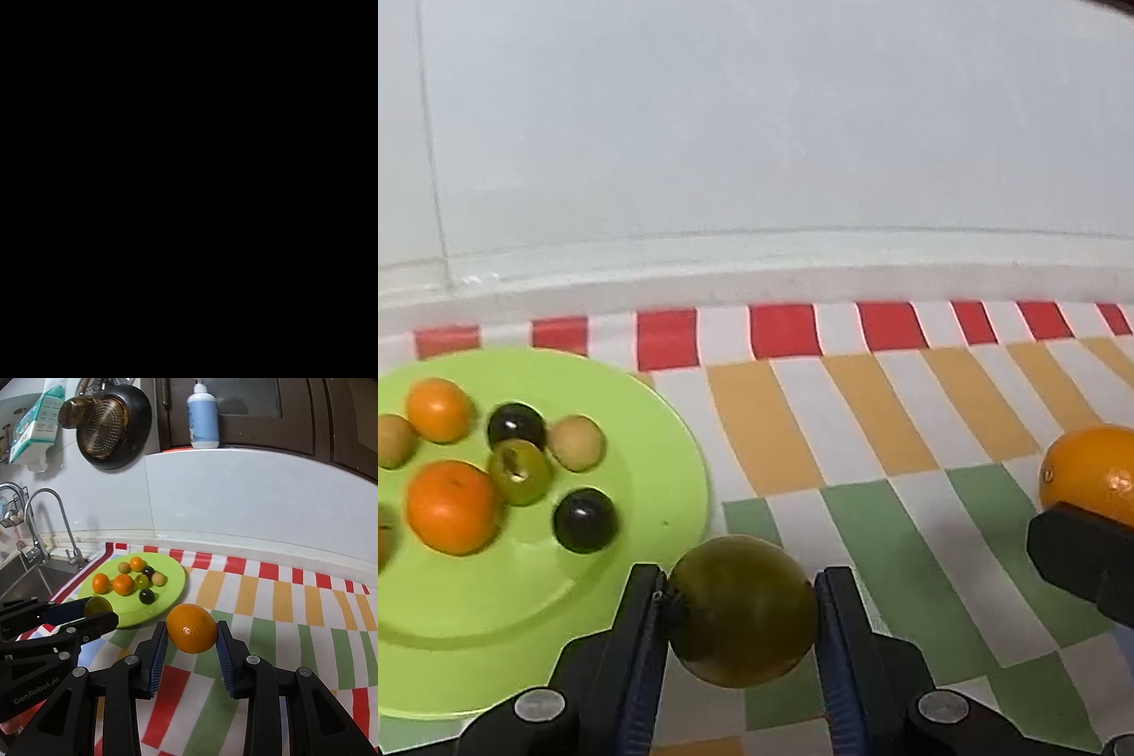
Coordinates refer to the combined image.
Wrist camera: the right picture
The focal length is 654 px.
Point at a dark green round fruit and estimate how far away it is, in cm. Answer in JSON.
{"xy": [743, 610], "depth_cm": 11.0}
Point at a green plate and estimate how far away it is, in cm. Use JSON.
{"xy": [451, 634], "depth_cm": 22.9}
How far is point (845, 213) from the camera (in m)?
0.405
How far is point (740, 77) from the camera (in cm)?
33.2
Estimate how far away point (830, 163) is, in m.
0.379
